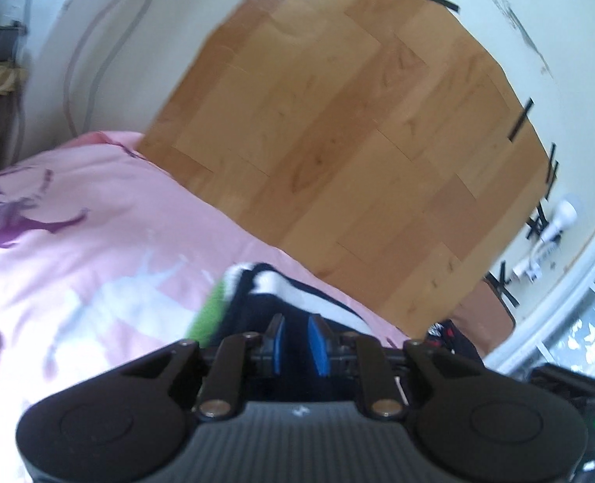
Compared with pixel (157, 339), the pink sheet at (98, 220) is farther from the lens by 0.049 metres.
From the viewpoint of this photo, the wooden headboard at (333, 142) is 0.474 metres away.
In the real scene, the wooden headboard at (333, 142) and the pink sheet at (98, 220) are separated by 0.376 metres, point to point.
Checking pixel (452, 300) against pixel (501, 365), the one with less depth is pixel (452, 300).
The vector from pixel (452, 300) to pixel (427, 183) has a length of 0.295 metres.
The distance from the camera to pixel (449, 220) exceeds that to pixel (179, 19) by 0.169 metres.
